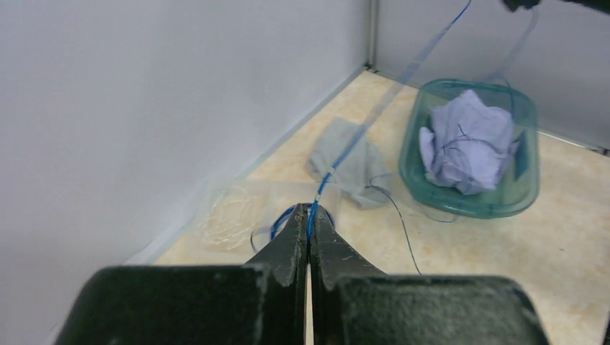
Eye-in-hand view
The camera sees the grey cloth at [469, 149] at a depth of 24.8 inches.
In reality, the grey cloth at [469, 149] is 7.0 inches wide.
